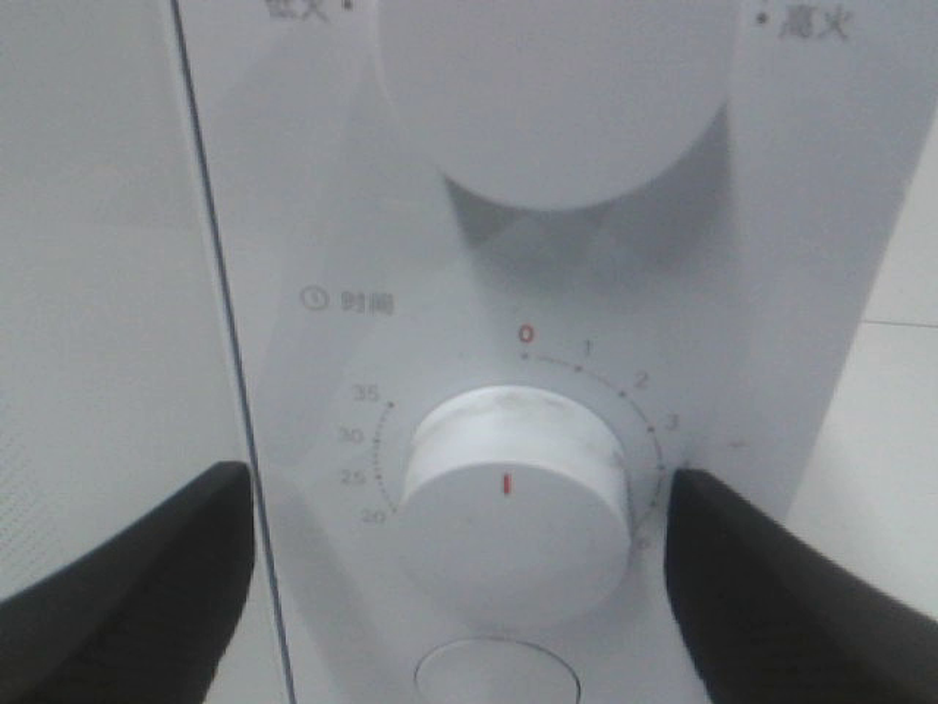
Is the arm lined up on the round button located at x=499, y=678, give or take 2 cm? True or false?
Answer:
False.
